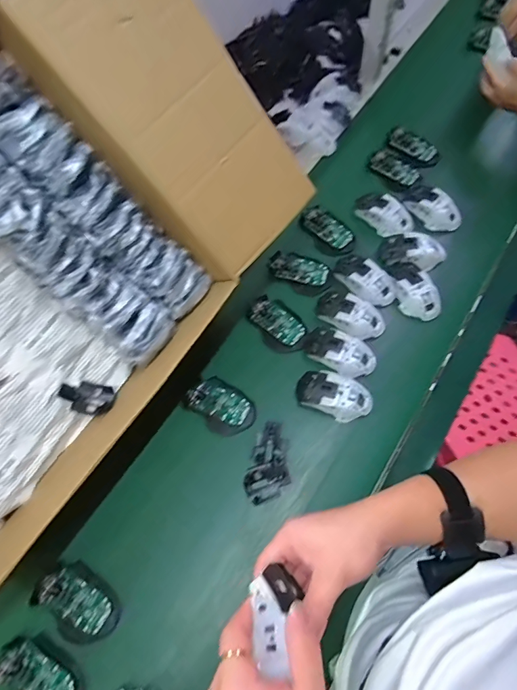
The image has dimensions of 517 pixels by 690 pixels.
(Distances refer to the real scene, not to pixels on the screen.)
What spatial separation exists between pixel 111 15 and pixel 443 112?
44.50 inches

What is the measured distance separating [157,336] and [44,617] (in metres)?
0.390

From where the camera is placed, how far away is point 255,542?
54.2 cm

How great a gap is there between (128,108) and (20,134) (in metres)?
0.116

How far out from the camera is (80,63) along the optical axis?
46.0 centimetres

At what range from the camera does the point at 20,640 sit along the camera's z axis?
516mm

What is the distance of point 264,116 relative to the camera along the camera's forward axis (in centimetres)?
54.7

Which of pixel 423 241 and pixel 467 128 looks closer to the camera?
pixel 423 241

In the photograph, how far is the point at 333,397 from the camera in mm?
595

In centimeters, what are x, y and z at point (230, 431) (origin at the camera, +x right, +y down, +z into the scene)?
(-4.2, 13.5, 62.2)

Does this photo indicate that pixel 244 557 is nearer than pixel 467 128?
Yes

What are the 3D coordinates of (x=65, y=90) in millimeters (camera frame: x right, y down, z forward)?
(-200, -265, 462)

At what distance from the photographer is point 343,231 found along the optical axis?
750 mm

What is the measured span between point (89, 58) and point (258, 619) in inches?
22.41

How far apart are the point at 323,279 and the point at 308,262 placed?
0.147 ft

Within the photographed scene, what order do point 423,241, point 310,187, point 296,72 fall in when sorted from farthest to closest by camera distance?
1. point 296,72
2. point 423,241
3. point 310,187

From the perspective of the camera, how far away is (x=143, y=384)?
0.573 meters

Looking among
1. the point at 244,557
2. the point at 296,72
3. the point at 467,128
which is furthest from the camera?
the point at 467,128

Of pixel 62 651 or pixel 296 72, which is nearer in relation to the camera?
pixel 62 651

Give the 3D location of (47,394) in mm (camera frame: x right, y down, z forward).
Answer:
(-267, 65, 530)

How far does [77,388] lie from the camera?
21.60 inches

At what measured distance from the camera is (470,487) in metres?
0.365

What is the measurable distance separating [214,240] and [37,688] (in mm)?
598
